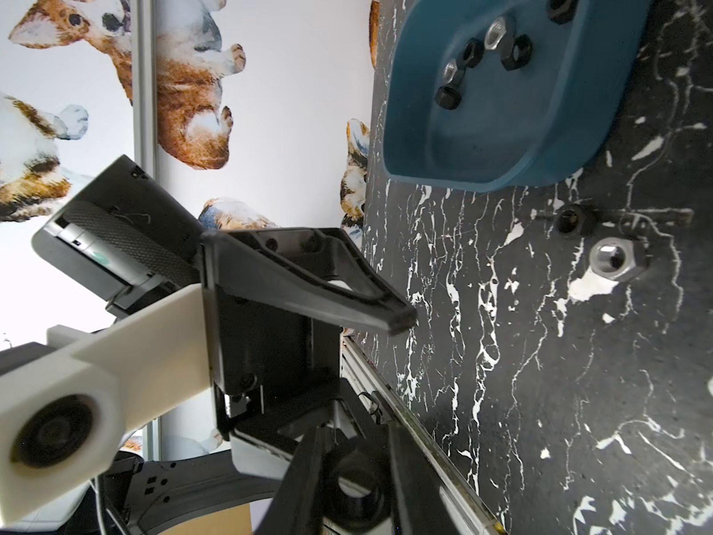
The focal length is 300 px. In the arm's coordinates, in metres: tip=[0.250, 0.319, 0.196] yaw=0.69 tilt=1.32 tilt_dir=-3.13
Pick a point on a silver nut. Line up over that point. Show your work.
Silver nut: at (618, 255)
Going straight down, the gripper lands at: (702, 405)
Offset right in the image ≈ -0.024 m
Offset up in the image ≈ 0.077 m
Image right, in the arm's axes = (cos(yaw), sin(yaw)) = (cos(0.69), sin(0.69)) = (0.771, 0.637)
Image up, in the arm's axes = (-sin(yaw), cos(yaw)) = (-0.637, 0.771)
Move = offset right × image right + offset up × image up = -0.024 × (0.771, 0.637) + 0.077 × (-0.637, 0.771) = (-0.068, 0.044) m
Goal = tip + move = (0.250, 0.319) + (-0.068, 0.044) = (0.182, 0.363) m
Distance to move = √((-0.068)² + 0.044²) = 0.081 m
Lined up before the move (within 0.02 m)? 0.081 ≥ 0.02, so no
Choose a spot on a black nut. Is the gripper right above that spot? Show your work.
Black nut: at (514, 47)
Going straight down, the gripper lands at: (702, 405)
Offset right in the image ≈ -0.066 m
Offset up in the image ≈ 0.255 m
Image right, in the arm's axes = (cos(yaw), sin(yaw)) = (cos(0.69), sin(0.69)) = (0.771, 0.637)
Image up, in the arm's axes = (-sin(yaw), cos(yaw)) = (-0.637, 0.771)
Move = offset right × image right + offset up × image up = -0.066 × (0.771, 0.637) + 0.255 × (-0.637, 0.771) = (-0.213, 0.155) m
Goal = tip + move = (0.250, 0.319) + (-0.213, 0.155) = (0.037, 0.474) m
Distance to move = √((-0.213)² + 0.155²) = 0.263 m
Lined up (within 0.02 m)? 0.263 ≥ 0.02, so no
